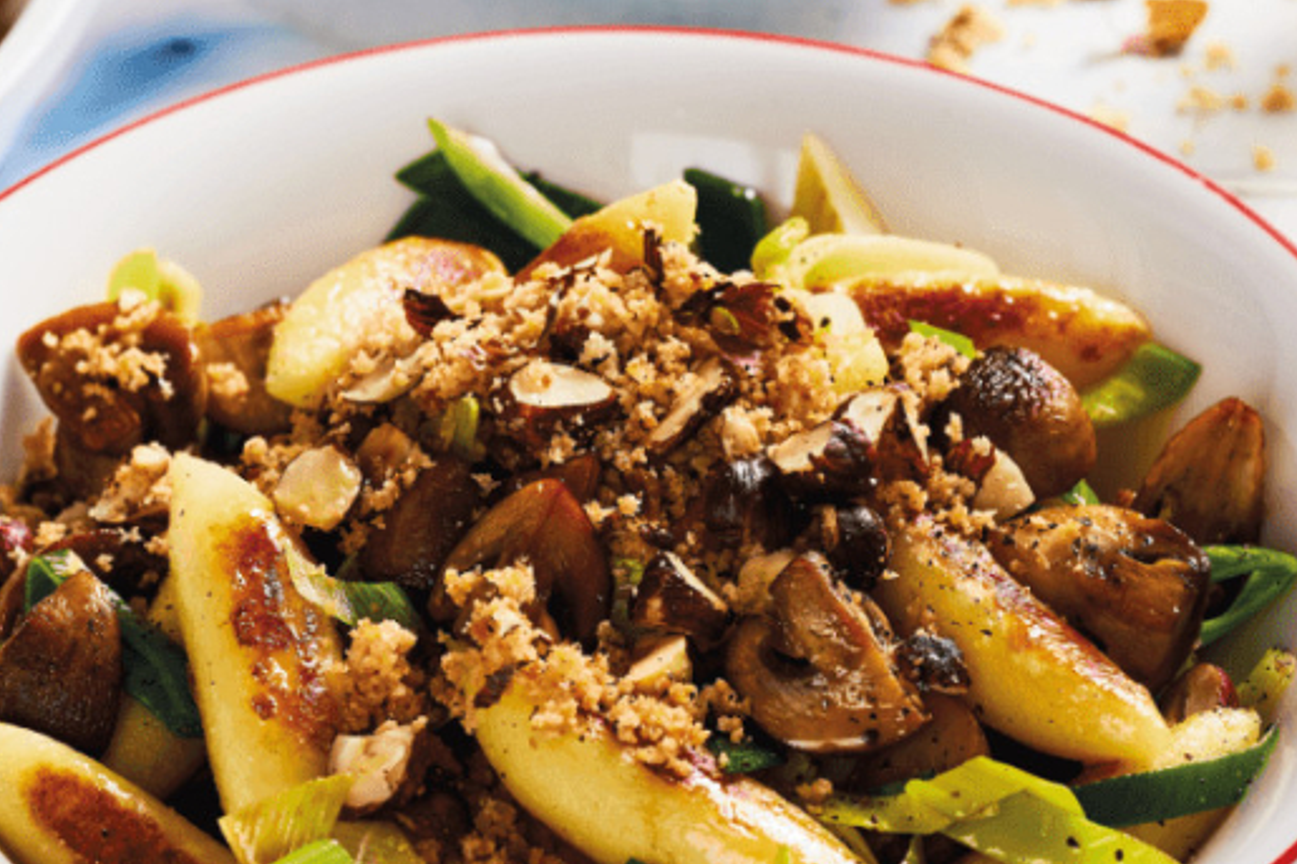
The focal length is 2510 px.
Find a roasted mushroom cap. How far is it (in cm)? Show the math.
Pixel: (1111, 580)
Edge pixels: (1011, 522), (1195, 633)
Span in the image = sqrt((1195 - 1011)**2 + (633 - 522)**2) = 215 px
Actual span ~ 2.8 cm
Distance from the camera = focal length * actual span / span in the image = 2510 * 2.8 / 215 = 32.7 cm
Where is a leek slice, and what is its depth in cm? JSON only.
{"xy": [1021, 829], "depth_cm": 30.3}
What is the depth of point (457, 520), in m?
0.336
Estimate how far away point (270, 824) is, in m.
0.310
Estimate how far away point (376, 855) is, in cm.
31.1
